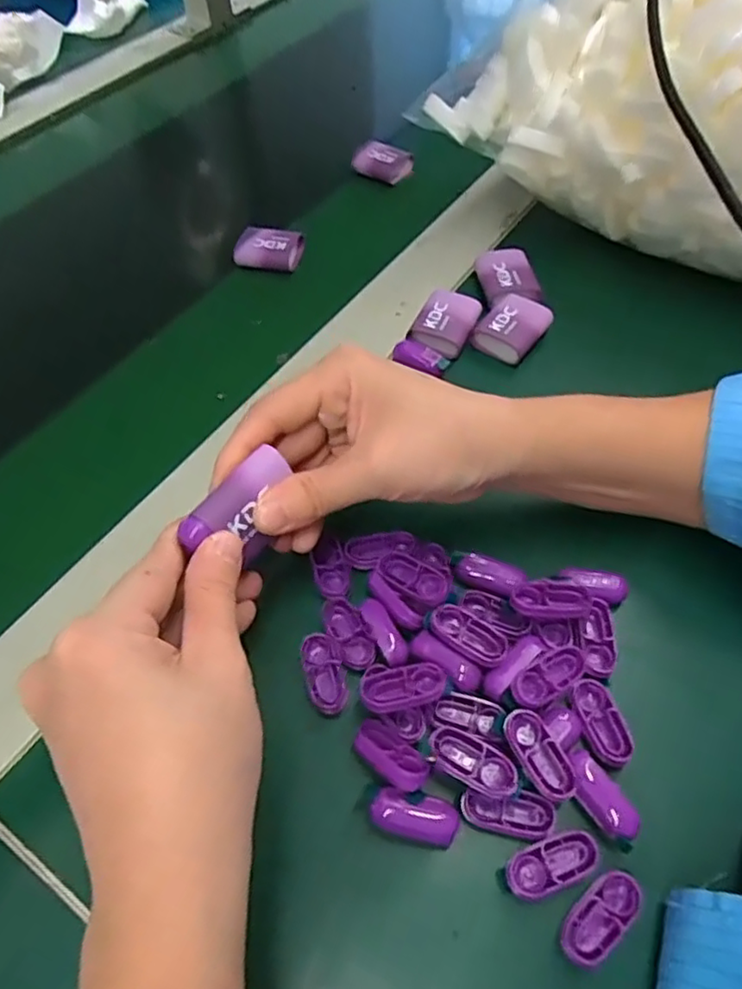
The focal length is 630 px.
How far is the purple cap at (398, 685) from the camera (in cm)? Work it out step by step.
Edges: (359, 695), (446, 679)
Physical size ≈ 3.6 cm
Size in pixels = √((446 - 359)² + (695 - 679)²) = 88 px
Depth = focal length × physical size / size in pixels = 630 × 3.6 / 88 = 25.8 cm
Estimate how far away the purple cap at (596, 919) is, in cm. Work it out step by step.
Edges: (635, 878), (567, 959)
Physical size ≈ 3.7 cm
Size in pixels = √((635 - 567)² + (959 - 878)²) = 106 px
Depth = focal length × physical size / size in pixels = 630 × 3.7 / 106 = 22.0 cm
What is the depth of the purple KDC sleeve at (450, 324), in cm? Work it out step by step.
Edges: (463, 294), (432, 350)
Physical size ≈ 3.9 cm
Size in pixels = √((463 - 432)² + (350 - 294)²) = 64 px
Depth = focal length × physical size / size in pixels = 630 × 3.9 / 64 = 38.4 cm
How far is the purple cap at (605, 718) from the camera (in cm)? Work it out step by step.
Edges: (579, 680), (624, 766)
Physical size ≈ 4.0 cm
Size in pixels = √((624 - 579)² + (766 - 680)²) = 97 px
Depth = focal length × physical size / size in pixels = 630 × 4.0 / 97 = 26.0 cm
